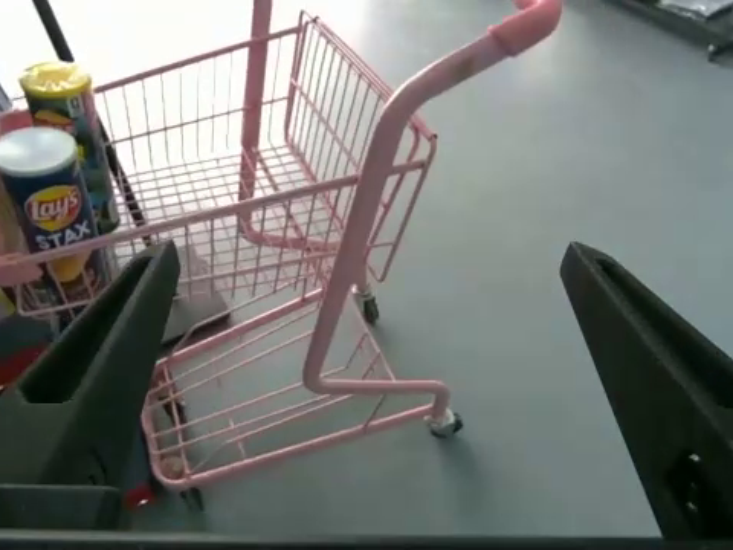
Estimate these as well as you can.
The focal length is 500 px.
viewer distance to pixel (455,138) - 1.99 m
pixel (625,488) vs pixel (385,330) nearer camera - pixel (625,488)
estimated 3D distance, pixel (605,176) to pixel (625,488) - 1.16 m
pixel (631,152) depth value - 2.02 m
pixel (512,498) distance to camera - 1.13 m
less depth (pixel (458,303) vs pixel (605,176)) - pixel (458,303)
